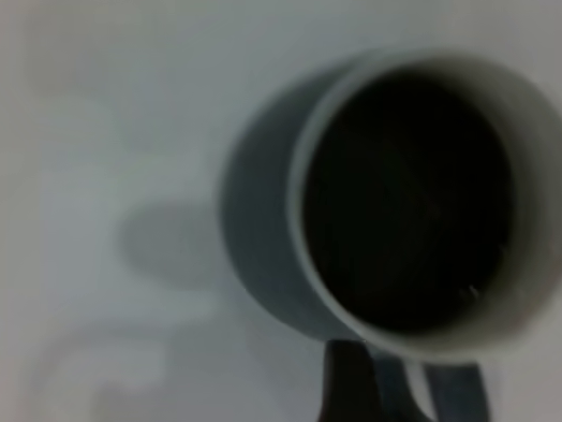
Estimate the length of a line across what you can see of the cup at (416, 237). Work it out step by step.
True size ≈ 15.7 cm
Edges: (348, 63), (488, 419)
Size in pixels = √((488 - 348)² + (419 - 63)²) = 383 px
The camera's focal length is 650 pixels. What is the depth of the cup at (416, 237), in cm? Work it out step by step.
Depth = focal length · true size / size in pixels = 650 · 15.7 / 383 = 26.6 cm
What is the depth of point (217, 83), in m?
0.249
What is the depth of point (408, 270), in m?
0.258
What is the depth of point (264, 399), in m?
0.253
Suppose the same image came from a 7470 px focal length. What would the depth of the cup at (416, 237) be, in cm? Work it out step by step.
Depth = focal length · true size / size in pixels = 7470 · 15.7 / 383 = 306.2 cm
